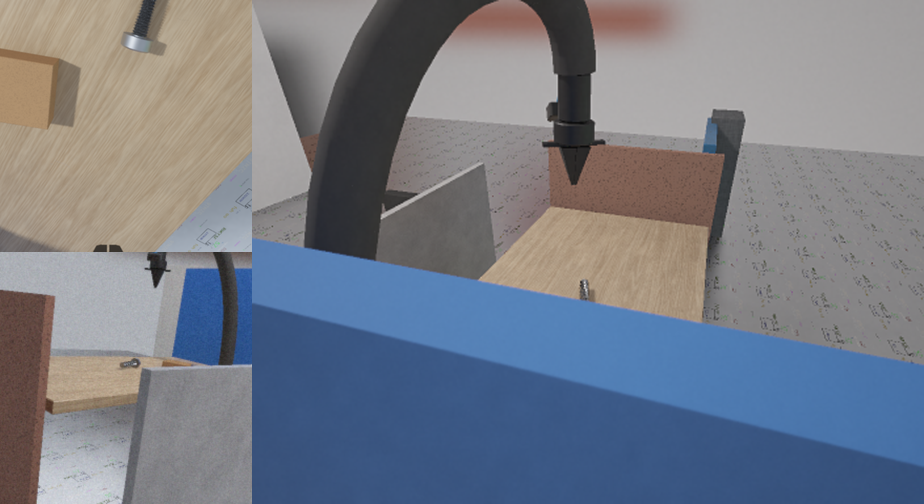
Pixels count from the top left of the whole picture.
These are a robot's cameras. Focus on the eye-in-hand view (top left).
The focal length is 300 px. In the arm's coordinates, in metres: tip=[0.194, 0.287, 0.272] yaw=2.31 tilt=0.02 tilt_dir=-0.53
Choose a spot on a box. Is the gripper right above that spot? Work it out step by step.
Box: pixel (14, 86)
Spot straight below the gripper: (113, 64)
Gap right in the image ≈ -0.119 m
Gap up in the image ≈ -0.018 m
Image right, in the arm's axes = (cos(yaw), sin(yaw)) = (cos(2.31), sin(2.31)) = (-0.674, 0.739)
Image up, in the arm's axes = (-sin(yaw), cos(yaw)) = (-0.739, -0.674)
Move = gap right × image right + gap up × image up = -0.119 × (-0.674, 0.739) + (-0.018) × (-0.739, -0.674) = (0.094, -0.076) m
Goal = tip + move = (0.194, 0.287) + (0.094, -0.076) = (0.288, 0.211) m
Length of the move = √(0.094² + (-0.076)²) = 0.121 m
Lined up (within 0.02 m)? 0.121 ≥ 0.02, so no
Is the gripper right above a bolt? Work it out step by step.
Bolt: pixel (140, 30)
Spot straight below the gripper: (113, 64)
Gap right in the image ≈ 0.030 m
Gap up in the image ≈ 0.047 m
Image right, in the arm's axes = (cos(yaw), sin(yaw)) = (cos(2.31), sin(2.31)) = (-0.674, 0.739)
Image up, in the arm's axes = (-sin(yaw), cos(yaw)) = (-0.739, -0.674)
Move = gap right × image right + gap up × image up = 0.030 × (-0.674, 0.739) + 0.047 × (-0.739, -0.674) = (-0.055, -0.010) m
Goal = tip + move = (0.194, 0.287) + (-0.055, -0.010) = (0.139, 0.277) m
Length of the move = √((-0.055)² + (-0.010)²) = 0.056 m
Lined up (within 0.02 m)? 0.056 ≥ 0.02, so no
